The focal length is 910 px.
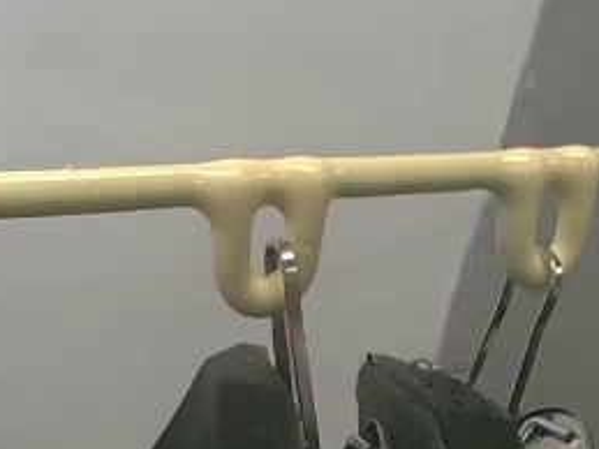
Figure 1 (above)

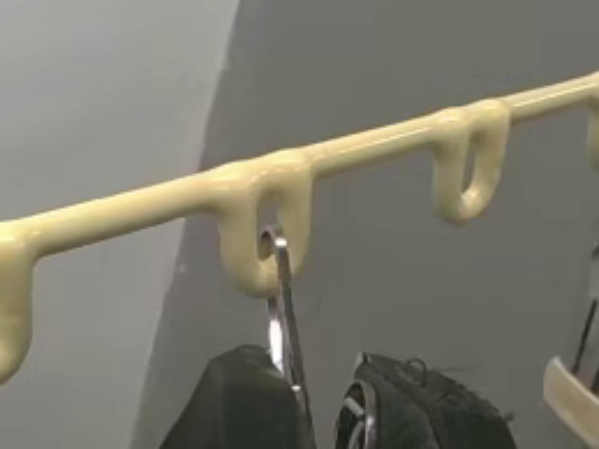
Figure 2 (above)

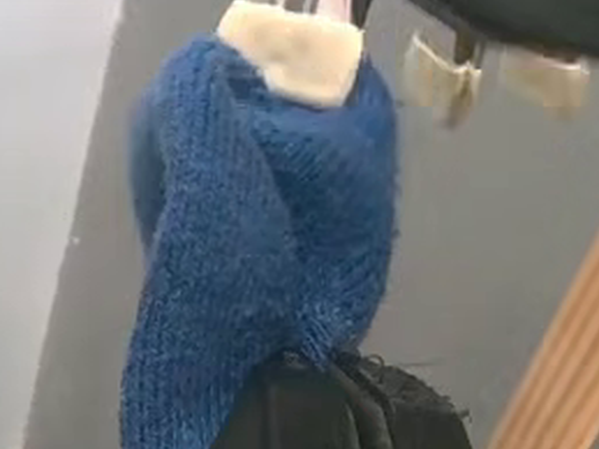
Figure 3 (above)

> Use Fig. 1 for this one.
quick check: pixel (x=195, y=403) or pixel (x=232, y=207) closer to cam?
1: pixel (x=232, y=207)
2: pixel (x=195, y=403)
2
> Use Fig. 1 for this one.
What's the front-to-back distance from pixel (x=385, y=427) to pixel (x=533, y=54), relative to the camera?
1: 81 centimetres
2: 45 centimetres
1
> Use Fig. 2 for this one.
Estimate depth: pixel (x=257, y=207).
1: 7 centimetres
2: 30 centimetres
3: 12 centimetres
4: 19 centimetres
3
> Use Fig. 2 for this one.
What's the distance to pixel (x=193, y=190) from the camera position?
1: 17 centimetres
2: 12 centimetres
2
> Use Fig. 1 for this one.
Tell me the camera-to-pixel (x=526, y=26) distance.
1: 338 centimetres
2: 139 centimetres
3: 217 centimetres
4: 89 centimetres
4
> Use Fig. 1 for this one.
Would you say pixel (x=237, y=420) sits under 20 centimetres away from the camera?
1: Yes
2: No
1
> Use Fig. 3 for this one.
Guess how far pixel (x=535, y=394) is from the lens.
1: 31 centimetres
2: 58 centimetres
2
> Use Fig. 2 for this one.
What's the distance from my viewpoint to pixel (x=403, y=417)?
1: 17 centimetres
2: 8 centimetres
2
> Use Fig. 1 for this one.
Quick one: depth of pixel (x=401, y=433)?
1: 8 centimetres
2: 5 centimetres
1
